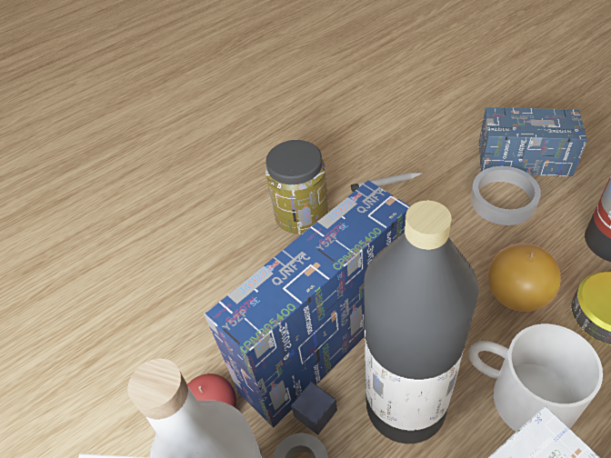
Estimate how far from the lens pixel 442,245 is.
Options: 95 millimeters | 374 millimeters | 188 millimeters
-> 374 millimeters
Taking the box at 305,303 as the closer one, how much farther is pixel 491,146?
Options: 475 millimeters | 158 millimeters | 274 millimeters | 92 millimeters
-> 274 millimeters
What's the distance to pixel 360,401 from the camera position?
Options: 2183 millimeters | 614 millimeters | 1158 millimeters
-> 614 millimeters
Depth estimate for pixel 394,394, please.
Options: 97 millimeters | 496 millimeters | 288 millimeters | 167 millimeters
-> 496 millimeters
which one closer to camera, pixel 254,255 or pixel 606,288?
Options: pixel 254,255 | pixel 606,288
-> pixel 606,288
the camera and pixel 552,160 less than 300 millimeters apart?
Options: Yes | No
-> No
